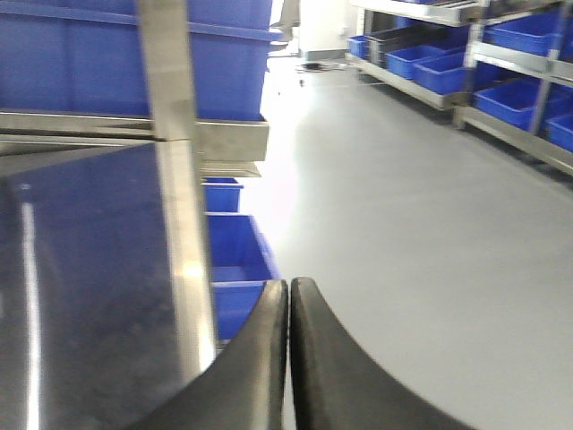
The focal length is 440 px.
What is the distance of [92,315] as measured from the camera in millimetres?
342

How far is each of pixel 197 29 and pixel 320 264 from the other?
117.2cm

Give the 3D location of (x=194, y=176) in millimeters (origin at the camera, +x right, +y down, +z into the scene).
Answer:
(-118, -31, 581)

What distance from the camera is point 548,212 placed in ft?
6.83

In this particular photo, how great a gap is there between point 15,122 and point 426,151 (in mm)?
2466

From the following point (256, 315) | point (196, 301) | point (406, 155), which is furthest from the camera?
point (406, 155)

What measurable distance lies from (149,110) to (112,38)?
124 mm

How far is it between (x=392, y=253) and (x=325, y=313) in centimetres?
175.7

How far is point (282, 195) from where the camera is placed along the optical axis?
7.402 feet

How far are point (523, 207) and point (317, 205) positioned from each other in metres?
0.98

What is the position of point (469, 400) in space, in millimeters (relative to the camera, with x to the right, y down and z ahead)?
(486, 531, 1180)

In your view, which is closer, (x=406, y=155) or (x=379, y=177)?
(x=379, y=177)

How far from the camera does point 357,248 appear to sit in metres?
1.82

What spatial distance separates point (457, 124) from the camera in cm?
316.4

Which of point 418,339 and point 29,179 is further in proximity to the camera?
point 418,339

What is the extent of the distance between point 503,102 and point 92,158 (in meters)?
2.91

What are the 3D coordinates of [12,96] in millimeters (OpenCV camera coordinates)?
(-431, -164, 710)

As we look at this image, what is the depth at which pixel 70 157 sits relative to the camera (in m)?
0.64

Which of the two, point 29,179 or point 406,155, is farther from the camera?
point 406,155

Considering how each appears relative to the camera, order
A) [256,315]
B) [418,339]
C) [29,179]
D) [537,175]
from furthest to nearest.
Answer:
[537,175] → [418,339] → [29,179] → [256,315]

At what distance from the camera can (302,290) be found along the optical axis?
4.24 inches

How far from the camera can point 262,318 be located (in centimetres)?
9.4

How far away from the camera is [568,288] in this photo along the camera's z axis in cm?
159.3
